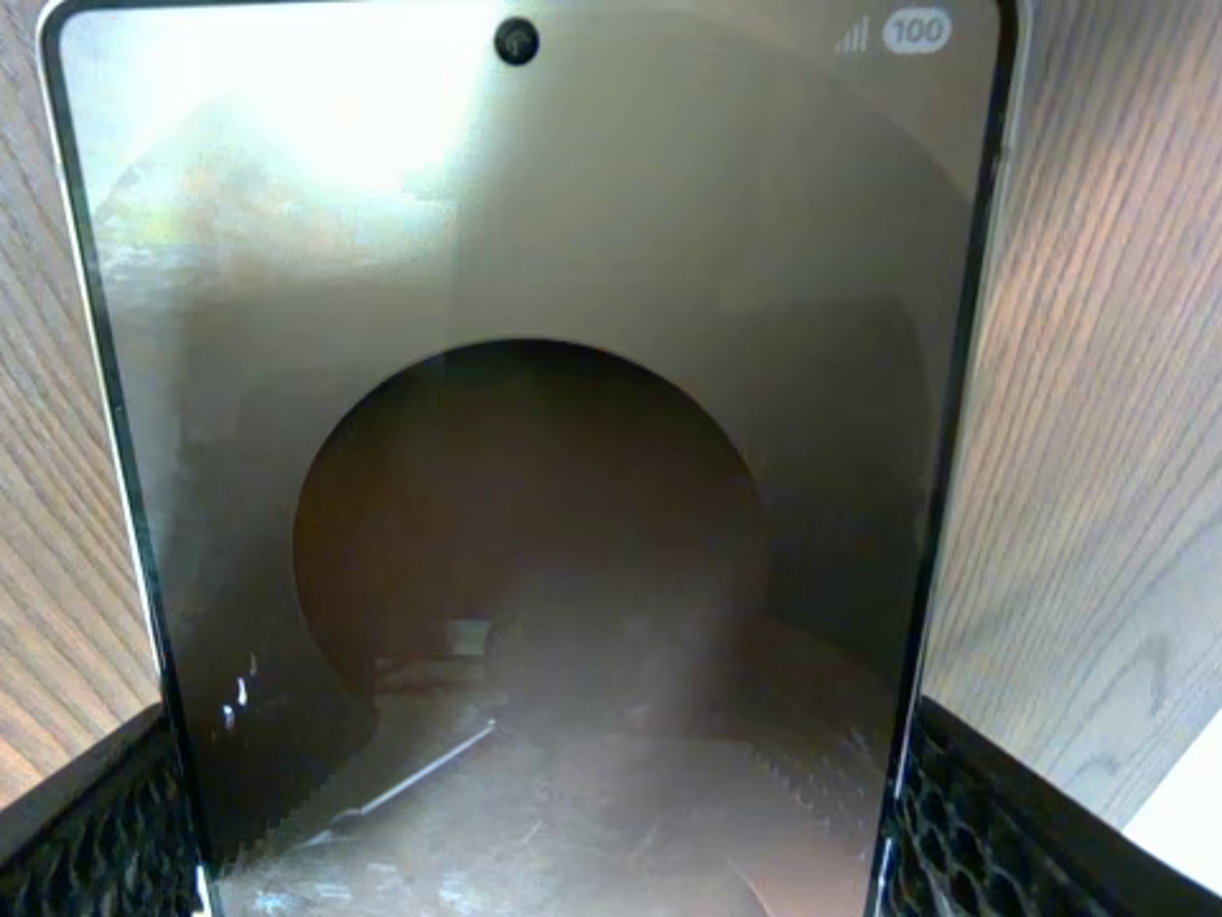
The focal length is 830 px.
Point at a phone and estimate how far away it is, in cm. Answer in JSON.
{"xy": [533, 253], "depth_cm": 7.1}
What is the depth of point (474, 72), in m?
0.066
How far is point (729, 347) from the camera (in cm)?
7.3
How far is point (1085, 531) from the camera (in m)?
0.299
